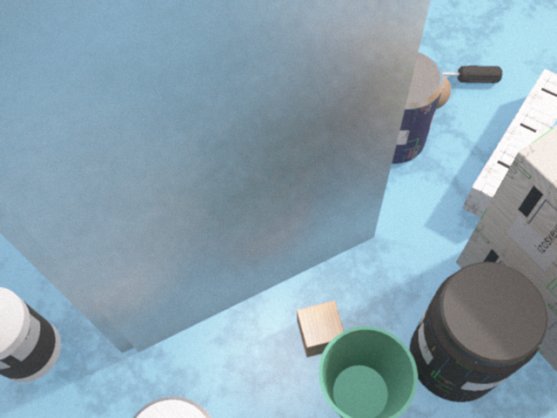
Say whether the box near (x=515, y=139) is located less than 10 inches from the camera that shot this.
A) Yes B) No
B
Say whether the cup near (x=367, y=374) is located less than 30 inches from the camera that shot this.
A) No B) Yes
B
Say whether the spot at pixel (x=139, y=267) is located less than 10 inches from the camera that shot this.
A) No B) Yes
A
